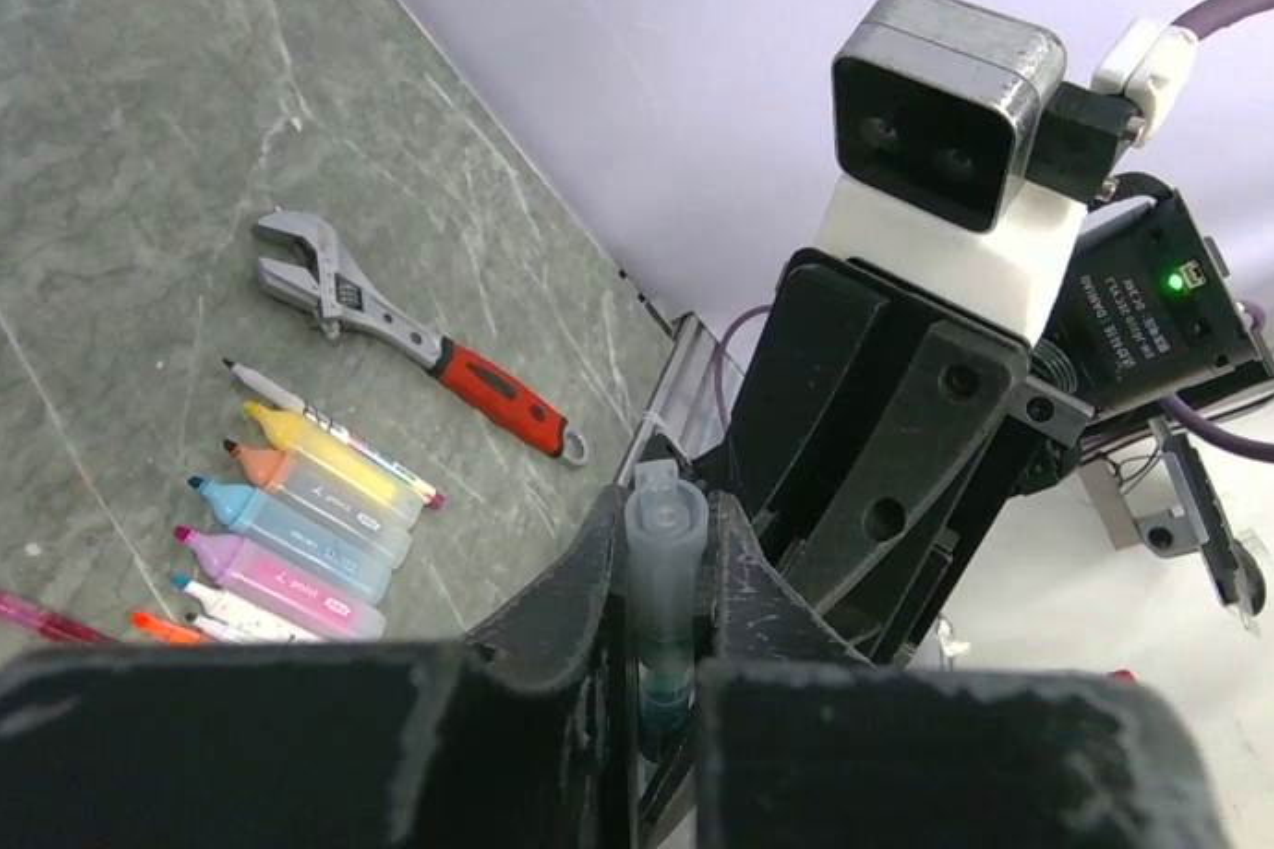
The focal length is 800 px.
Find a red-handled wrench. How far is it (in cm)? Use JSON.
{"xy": [327, 286], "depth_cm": 44.1}
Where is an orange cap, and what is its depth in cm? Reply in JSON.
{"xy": [154, 622], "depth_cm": 31.8}
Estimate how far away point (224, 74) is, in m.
0.46
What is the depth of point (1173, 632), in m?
1.15
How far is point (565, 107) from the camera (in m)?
0.72
